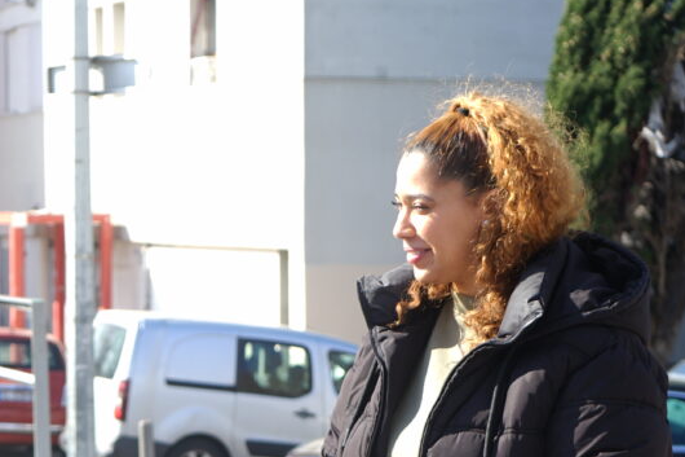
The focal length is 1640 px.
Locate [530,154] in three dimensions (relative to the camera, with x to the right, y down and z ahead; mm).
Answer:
(374, -146, 3349)

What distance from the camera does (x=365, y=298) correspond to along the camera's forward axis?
3.51m

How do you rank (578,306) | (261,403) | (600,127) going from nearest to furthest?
(578,306) < (261,403) < (600,127)

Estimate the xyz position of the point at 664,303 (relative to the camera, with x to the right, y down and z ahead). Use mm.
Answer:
(4948, 1171, 25890)

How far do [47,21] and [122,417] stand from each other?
804 inches

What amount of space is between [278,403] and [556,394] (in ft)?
47.8

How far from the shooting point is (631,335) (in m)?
3.20

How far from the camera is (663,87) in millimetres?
25454

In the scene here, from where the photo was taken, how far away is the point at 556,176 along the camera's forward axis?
11.0ft

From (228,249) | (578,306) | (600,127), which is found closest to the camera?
(578,306)

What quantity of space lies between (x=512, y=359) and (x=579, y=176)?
546 mm

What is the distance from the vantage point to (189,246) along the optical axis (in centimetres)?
3083

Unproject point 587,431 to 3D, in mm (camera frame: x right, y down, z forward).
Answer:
(455, 379, 3101)

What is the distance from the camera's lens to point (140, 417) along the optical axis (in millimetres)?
16826

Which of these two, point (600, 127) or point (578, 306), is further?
point (600, 127)

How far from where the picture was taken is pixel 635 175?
26.0 m

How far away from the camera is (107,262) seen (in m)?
31.0

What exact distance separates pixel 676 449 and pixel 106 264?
785 inches

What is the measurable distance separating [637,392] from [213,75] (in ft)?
88.9

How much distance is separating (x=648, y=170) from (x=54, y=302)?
38.7 ft

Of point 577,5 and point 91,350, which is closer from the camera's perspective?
point 91,350

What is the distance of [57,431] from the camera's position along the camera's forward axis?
60.3ft
